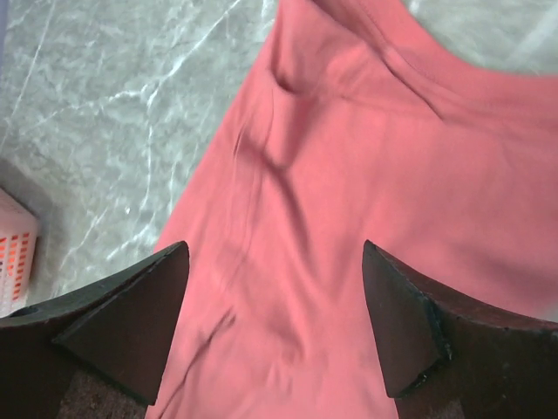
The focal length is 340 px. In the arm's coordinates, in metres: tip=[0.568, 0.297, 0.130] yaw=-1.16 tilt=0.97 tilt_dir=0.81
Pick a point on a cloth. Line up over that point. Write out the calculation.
Cloth: at (359, 134)
Spot straight below the gripper: (352, 232)
Error right in the image ≈ 0.006 m
Error up in the image ≈ 0.066 m
Image right, in the arm's axes = (cos(yaw), sin(yaw)) = (cos(-1.16), sin(-1.16)) = (0.399, -0.917)
Image up, in the arm's axes = (-sin(yaw), cos(yaw)) = (0.917, 0.399)
Move = error right * image right + error up * image up = 0.006 * (0.399, -0.917) + 0.066 * (0.917, 0.399) = (0.063, 0.021) m
New position = tip + move = (0.568, 0.297) + (0.063, 0.021) = (0.631, 0.318) m
Length of the move = sqrt(0.063^2 + 0.021^2) = 0.066 m
Already lined up (within 0.02 m)? 0.066 >= 0.02, so no
